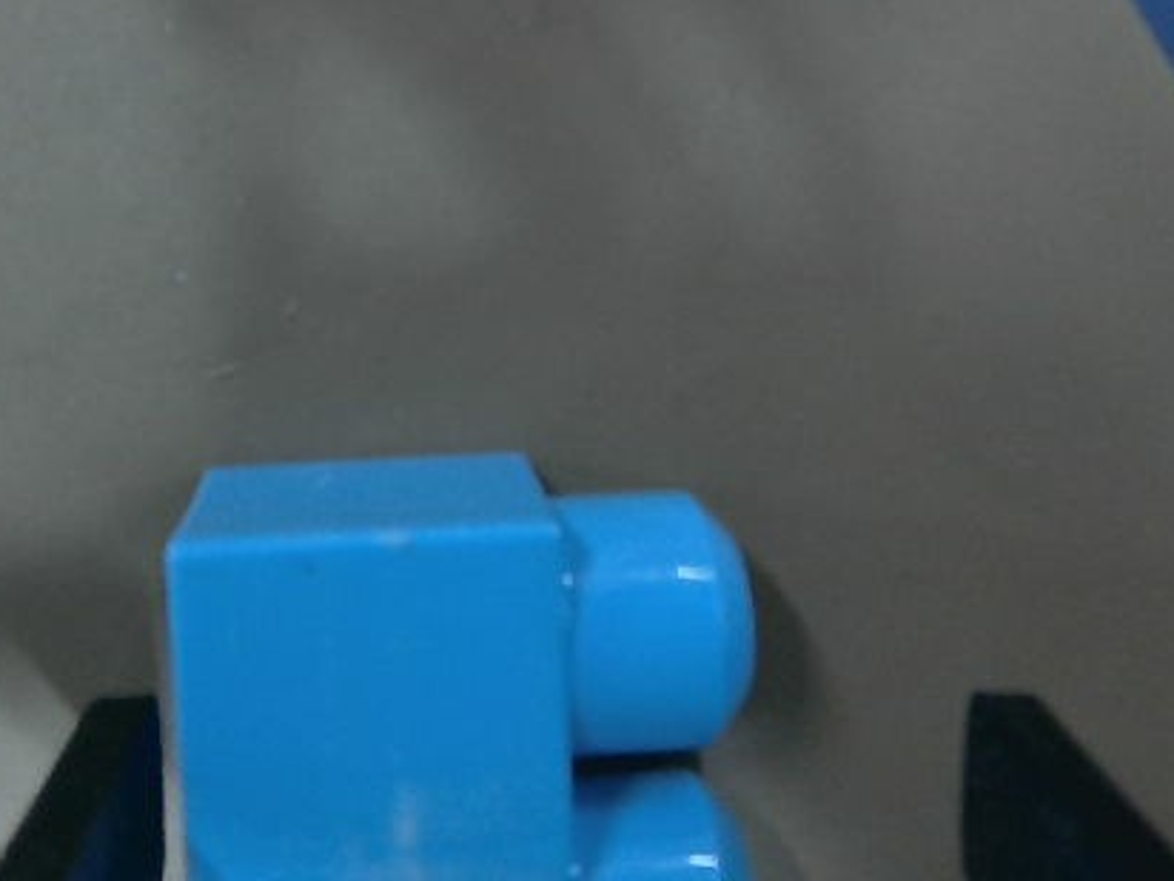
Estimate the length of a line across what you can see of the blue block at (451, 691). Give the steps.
Physical size ≈ 5.6 cm
Edge pixels: (175, 691), (745, 691)
Apparent size = 745 - 175 = 570 px
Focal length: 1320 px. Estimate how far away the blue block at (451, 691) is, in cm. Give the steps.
Distance from the camera = focal length * physical size / apparent size = 1320 * 5.6 / 570 = 13.0 cm
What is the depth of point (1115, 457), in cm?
16.1
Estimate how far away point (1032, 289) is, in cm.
15.9
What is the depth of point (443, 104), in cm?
15.3
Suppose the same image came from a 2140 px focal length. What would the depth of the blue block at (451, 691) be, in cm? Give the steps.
Distance from the camera = focal length * physical size / apparent size = 2140 * 5.6 / 570 = 21.0 cm
